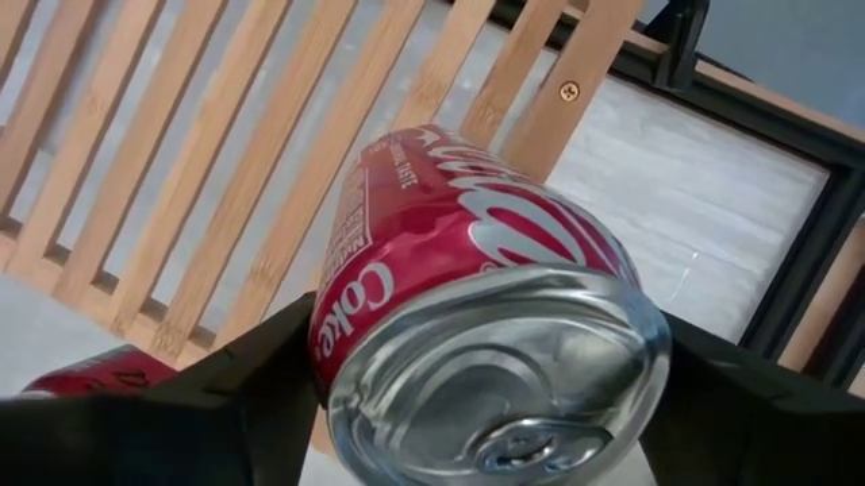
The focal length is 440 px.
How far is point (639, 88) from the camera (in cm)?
34.1
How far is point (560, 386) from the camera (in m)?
0.07
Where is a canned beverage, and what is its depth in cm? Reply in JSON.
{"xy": [491, 335], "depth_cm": 7.0}
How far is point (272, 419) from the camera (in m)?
0.07
